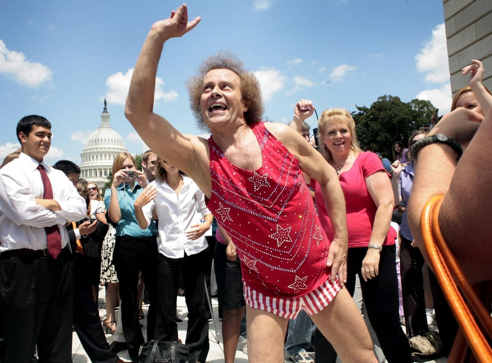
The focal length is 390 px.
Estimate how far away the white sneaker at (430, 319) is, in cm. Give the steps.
Opposite edges: (429, 311), (431, 327)
Physical size across the view ≈ 22.1 cm
Size in pixels = √((431 − 429)² + (327 − 311)²) = 16 px
Depth = focal length × physical size ÷ size in pixels = 390 × 22.1 ÷ 16 = 538.7 cm
